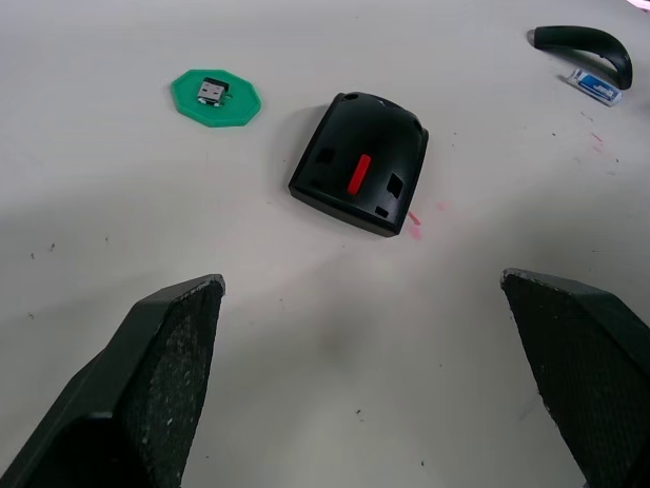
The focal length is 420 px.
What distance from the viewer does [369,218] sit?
18.1cm

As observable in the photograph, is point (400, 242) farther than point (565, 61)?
No

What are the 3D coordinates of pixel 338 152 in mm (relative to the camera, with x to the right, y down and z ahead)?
(6, -42, 190)

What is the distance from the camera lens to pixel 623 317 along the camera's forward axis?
69mm

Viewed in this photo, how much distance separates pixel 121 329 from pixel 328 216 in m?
0.13

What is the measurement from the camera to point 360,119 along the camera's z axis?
0.659ft

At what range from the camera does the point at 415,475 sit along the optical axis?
0.13 metres

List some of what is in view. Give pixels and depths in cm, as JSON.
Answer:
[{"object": "tiny dark receiver", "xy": [209, 90], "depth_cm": 20.2}]

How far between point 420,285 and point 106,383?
143mm

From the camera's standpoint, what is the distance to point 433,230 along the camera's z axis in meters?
0.20

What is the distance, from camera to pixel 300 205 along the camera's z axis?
19.0 centimetres

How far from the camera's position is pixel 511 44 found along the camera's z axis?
34.7 cm

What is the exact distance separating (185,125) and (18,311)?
10.5cm

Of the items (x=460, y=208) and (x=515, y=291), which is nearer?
(x=515, y=291)

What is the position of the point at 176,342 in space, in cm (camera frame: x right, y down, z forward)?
(-2.6, 1.7, 7.2)

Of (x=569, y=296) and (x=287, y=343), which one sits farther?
(x=287, y=343)

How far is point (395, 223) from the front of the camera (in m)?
0.18

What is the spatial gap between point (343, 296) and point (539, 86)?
0.871ft
